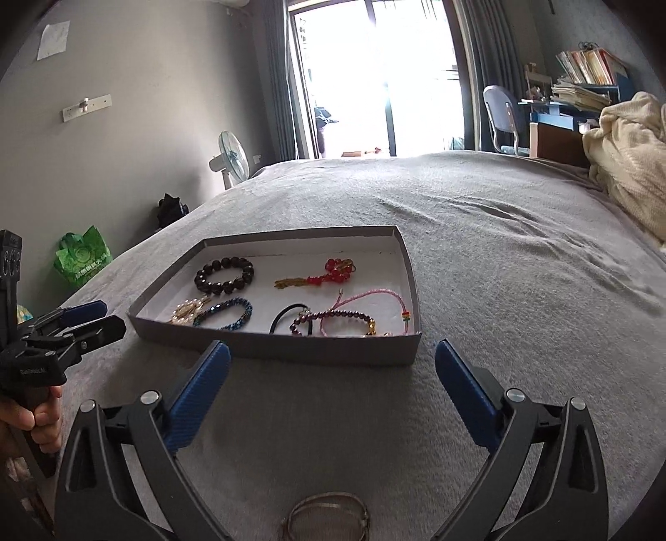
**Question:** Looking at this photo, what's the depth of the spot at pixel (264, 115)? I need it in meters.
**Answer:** About 2.277m.

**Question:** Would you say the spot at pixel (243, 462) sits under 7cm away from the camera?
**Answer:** No.

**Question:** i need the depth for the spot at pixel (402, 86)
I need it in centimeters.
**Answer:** About 200.7cm.

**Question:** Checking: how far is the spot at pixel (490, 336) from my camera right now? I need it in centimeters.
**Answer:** About 18.6cm.

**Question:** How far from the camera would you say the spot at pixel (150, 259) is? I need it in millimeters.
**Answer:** About 421mm.

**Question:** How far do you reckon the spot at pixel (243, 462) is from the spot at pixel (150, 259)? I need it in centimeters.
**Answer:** About 44.8cm.

